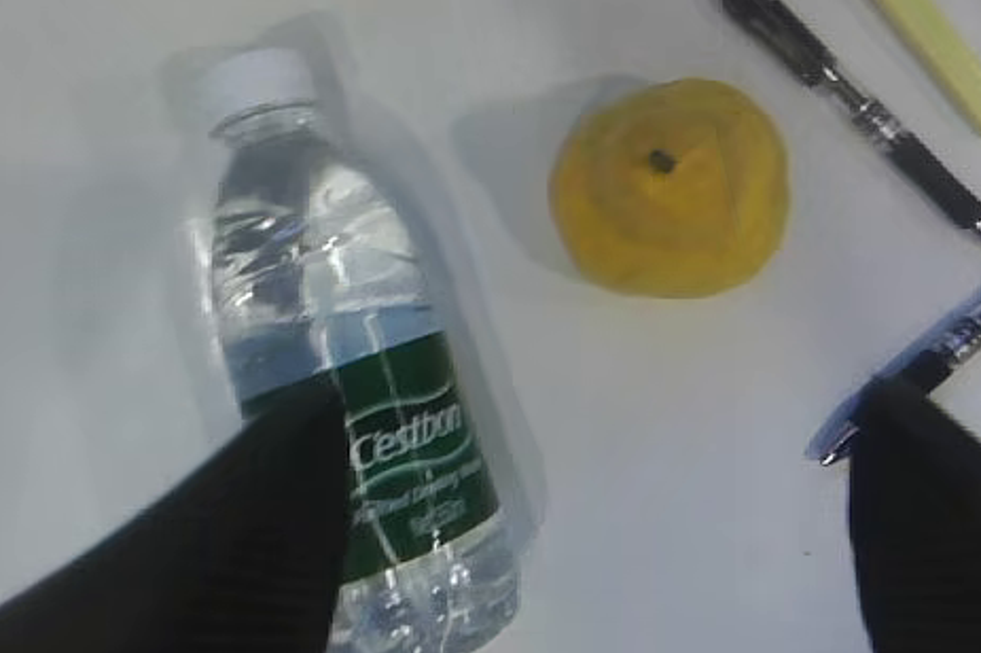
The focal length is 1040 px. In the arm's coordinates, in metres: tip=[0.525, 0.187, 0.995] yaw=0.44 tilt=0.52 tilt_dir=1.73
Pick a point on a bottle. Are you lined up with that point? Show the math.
Bottle: pixel (314, 270)
Going straight down, the gripper lands at: (482, 367)
Error right in the image ≈ -0.049 m
Error up in the image ≈ 0.028 m
Image right, in the arm's axes = (cos(yaw), sin(yaw)) = (cos(0.44), sin(0.44)) = (0.905, 0.426)
Image up, in the arm's axes = (-sin(yaw), cos(yaw)) = (-0.426, 0.905)
Move = error right × image right + error up × image up = -0.049 × (0.905, 0.426) + 0.028 × (-0.426, 0.905) = (-0.056, 0.004) m
Goal = tip + move = (0.525, 0.187) + (-0.056, 0.004) = (0.469, 0.191) m
Distance to move = √((-0.056)² + 0.004²) = 0.056 m
Lined up (within 0.02 m)? 0.056 ≥ 0.02, so no
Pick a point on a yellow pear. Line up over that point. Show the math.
Yellow pear: pixel (668, 185)
Going straight down, the gripper lands at: (482, 367)
Error right in the image ≈ 0.042 m
Error up in the image ≈ 0.050 m
Image right, in the arm's axes = (cos(yaw), sin(yaw)) = (cos(0.44), sin(0.44)) = (0.905, 0.426)
Image up, in the arm's axes = (-sin(yaw), cos(yaw)) = (-0.426, 0.905)
Move = error right × image right + error up × image up = 0.042 × (0.905, 0.426) + 0.050 × (-0.426, 0.905) = (0.017, 0.063) m
Goal = tip + move = (0.525, 0.187) + (0.017, 0.063) = (0.542, 0.250) m
Distance to move = √(0.017² + 0.063²) = 0.065 m
Lined up already (within 0.02 m)? 0.065 ≥ 0.02, so no
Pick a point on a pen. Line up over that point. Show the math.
Pen: pixel (753, 5)
Going straight down, the gripper lands at: (482, 367)
Error right in the image ≈ 0.091 m
Error up in the image ≈ 0.124 m
Image right, in the arm's axes = (cos(yaw), sin(yaw)) = (cos(0.44), sin(0.44)) = (0.905, 0.426)
Image up, in the arm's axes = (-sin(yaw), cos(yaw)) = (-0.426, 0.905)
Move = error right × image right + error up × image up = 0.091 × (0.905, 0.426) + 0.124 × (-0.426, 0.905) = (0.030, 0.151) m
Goal = tip + move = (0.525, 0.187) + (0.030, 0.151) = (0.555, 0.338) m
Distance to move = √(0.030² + 0.151²) = 0.154 m
Lined up already (within 0.02 m)? 0.154 ≥ 0.02, so no
